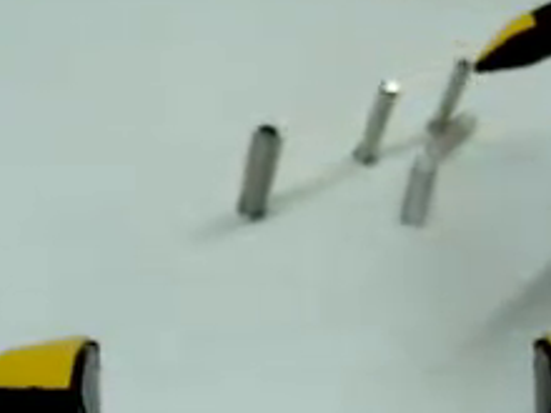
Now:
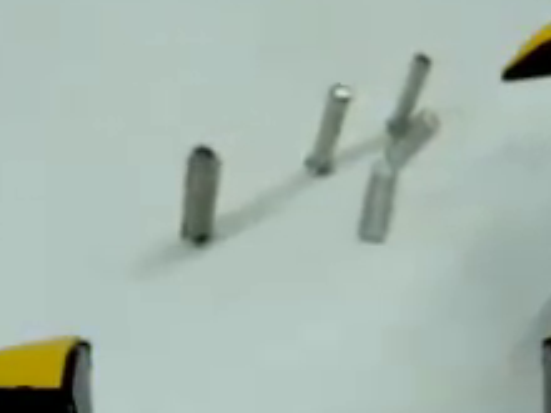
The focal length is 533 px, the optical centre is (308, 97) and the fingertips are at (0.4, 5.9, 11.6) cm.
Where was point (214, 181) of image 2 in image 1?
[274, 159]
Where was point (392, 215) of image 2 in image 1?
[431, 206]
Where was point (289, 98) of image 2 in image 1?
[336, 90]
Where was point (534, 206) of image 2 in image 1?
out of view
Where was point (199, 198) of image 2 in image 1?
[258, 175]
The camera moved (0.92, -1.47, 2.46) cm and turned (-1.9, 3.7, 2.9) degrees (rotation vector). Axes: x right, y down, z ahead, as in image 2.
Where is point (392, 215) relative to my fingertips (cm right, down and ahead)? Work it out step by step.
In image 1: (431, 206)
Lens distortion: small
With the camera's turn undone = (431, 206) rotated by (1.9, -3.7, -2.9) degrees = (399, 181)
Parallax in y = 181 − 215 = -34 px
Pixels from centre = 181 − 97 = 84 px
Depth = (focal length × move down − pixels from centre × move ahead) / parallax = (533 × (-1.47) − 84 × 2.46) / (-34) = (-783.51 − 206.64) / (-34) = -990.15 / (-34) = 29.1 cm
Right of the camera ≈ 4.7 cm
Down from the camera ≈ 6.6 cm
Offset = (right, down, depth) − fingertips = (4.7, 6.6, 29.1) − (0.4, 5.9, 11.6) = (4.3, 0.7, 17.5) cm
Would closing now pinch that exact spot? no
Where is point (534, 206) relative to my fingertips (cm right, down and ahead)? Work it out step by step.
In image 1: out of view, so can't triangulate
Estimated depth ≈ 31.6 cm
Right of the camera ≈ 14.5 cm
Down from the camera ≈ 7.0 cm
Offset = (right, down, depth) − fingertips = (14.5, 7.0, 31.6) − (0.4, 5.9, 11.6) = (14.1, 1.1, 20.0) cm
Would closing now pinch that exact spot? no
